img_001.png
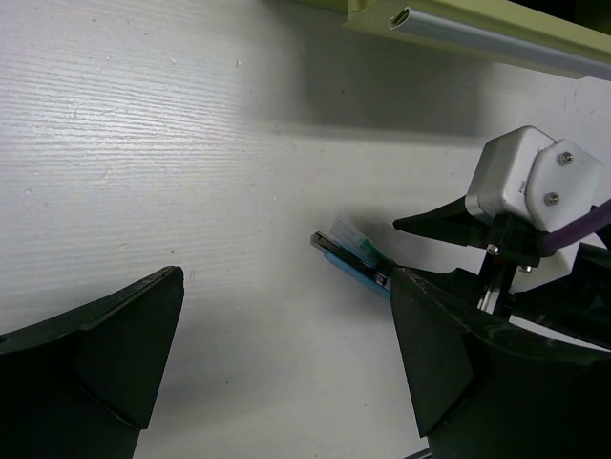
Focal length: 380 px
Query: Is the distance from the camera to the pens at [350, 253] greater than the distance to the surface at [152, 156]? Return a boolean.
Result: True
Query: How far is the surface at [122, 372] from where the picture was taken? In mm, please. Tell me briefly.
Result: Maybe 100 mm.
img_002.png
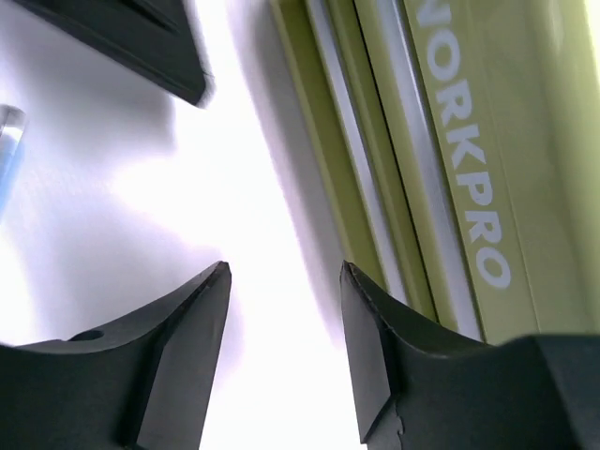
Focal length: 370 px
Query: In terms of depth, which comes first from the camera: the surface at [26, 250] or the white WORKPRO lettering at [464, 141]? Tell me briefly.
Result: Looks like the white WORKPRO lettering at [464, 141].
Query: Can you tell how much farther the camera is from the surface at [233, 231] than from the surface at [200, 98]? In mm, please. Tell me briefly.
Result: My estimate is 102 mm.
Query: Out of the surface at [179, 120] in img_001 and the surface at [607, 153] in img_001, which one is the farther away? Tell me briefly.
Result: the surface at [607, 153] in img_001
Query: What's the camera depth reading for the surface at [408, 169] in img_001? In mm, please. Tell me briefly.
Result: Maybe 342 mm.
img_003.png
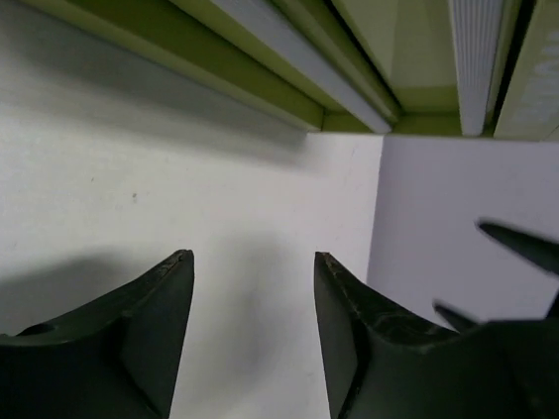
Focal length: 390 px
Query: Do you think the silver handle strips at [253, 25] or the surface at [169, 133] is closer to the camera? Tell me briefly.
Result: The silver handle strips at [253, 25].
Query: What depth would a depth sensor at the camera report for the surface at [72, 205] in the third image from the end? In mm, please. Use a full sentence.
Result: The surface at [72, 205] in the third image from the end sits about 223 mm away.
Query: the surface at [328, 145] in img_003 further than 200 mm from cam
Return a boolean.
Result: True
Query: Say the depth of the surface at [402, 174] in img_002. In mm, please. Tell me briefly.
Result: 217 mm.
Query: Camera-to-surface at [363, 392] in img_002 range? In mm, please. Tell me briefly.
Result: 98 mm from the camera.
